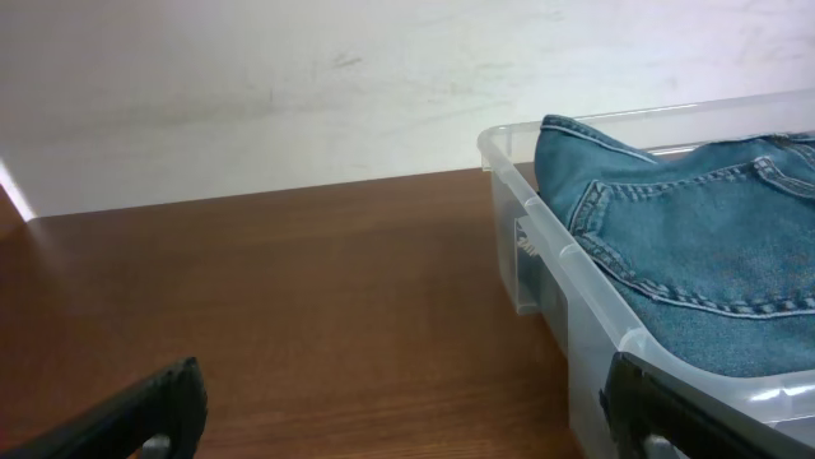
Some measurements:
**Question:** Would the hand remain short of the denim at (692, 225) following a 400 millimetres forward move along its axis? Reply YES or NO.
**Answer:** NO

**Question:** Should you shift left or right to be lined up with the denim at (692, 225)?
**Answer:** Right

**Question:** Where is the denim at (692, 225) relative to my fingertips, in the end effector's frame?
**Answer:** Right: 180 millimetres; down: 39 millimetres; forward: 164 millimetres

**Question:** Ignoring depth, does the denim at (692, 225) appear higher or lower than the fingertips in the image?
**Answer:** Higher

